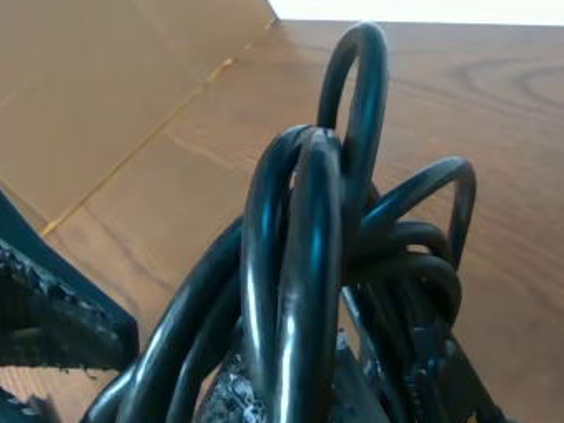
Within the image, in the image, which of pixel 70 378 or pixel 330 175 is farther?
pixel 70 378

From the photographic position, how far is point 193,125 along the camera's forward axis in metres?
0.965

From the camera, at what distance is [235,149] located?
835 millimetres

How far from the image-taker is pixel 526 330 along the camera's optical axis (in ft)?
1.400

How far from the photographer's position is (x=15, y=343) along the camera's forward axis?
0.150 meters

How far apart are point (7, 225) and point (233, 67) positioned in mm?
955

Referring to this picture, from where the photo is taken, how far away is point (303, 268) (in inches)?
3.09

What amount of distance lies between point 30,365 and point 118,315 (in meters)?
0.039

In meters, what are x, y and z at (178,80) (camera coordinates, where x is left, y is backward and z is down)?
(0.199, -1.028, -0.251)

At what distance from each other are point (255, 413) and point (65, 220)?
976 mm

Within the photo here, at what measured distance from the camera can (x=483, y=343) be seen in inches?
17.20

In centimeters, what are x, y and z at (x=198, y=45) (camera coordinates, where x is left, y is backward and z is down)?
(16.0, -102.7, -31.9)

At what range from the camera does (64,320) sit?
13.9cm

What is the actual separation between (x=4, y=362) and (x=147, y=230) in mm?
662

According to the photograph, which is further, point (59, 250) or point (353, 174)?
point (59, 250)

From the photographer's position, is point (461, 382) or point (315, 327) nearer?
point (315, 327)

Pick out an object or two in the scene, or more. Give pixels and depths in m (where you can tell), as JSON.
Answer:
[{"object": "tan cardboard panel", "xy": [49, 32], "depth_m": 0.870}, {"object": "cables", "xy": [306, 230]}]

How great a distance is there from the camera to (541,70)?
61.1 cm
